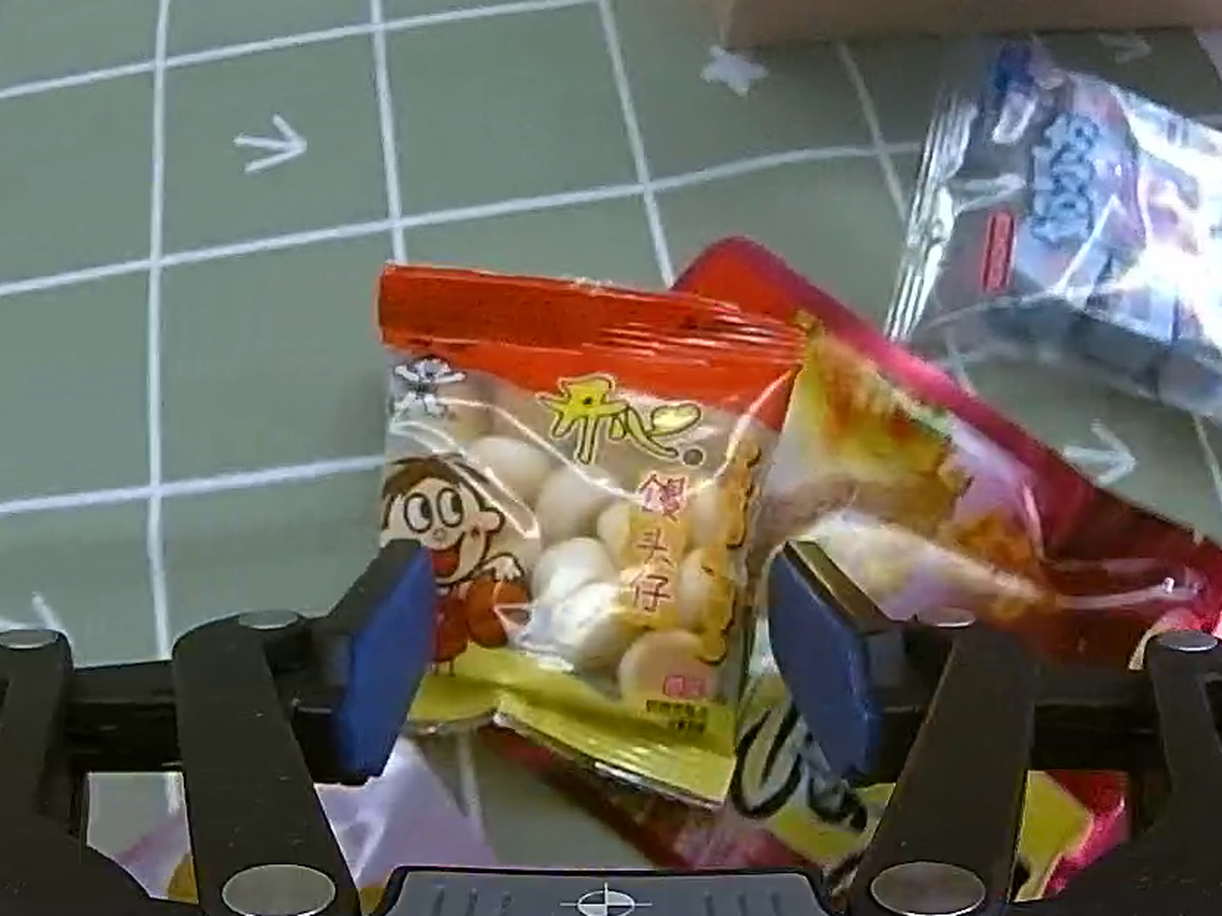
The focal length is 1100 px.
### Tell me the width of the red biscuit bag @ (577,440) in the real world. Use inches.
2.2 inches.

